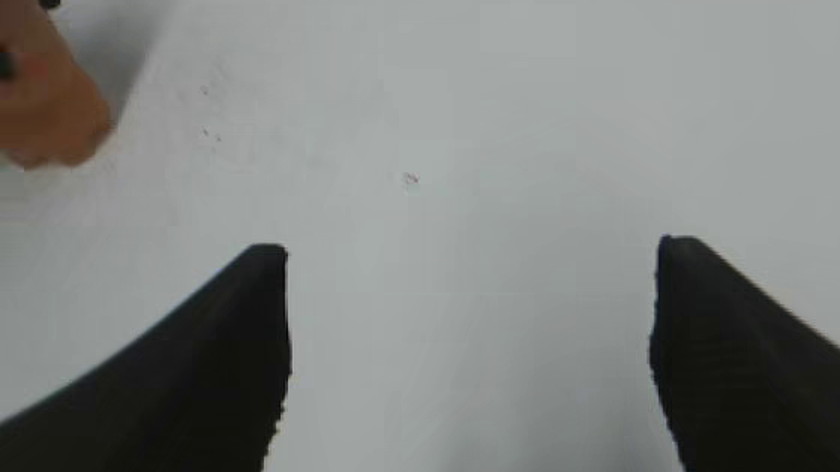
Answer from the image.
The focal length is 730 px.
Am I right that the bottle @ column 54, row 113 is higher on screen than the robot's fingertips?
yes

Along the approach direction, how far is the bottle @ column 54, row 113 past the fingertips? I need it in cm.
approx. 29.2cm

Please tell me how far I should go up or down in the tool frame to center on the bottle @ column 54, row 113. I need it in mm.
down 82mm

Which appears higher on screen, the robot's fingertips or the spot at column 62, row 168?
the spot at column 62, row 168

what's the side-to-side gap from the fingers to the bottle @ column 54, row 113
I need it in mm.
left 231mm

